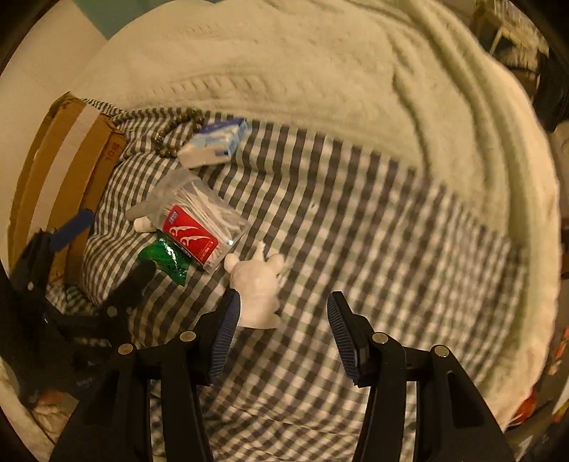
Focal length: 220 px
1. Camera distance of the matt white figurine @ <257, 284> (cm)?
It's about 17.4 centimetres away.
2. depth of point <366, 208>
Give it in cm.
Somewhere near 18.3 centimetres.
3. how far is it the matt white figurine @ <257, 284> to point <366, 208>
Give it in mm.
Just about 114 millimetres.
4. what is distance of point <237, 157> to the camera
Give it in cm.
Close to 21.6 centimetres.
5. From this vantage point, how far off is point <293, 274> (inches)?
7.3 inches or so.
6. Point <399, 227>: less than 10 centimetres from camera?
no
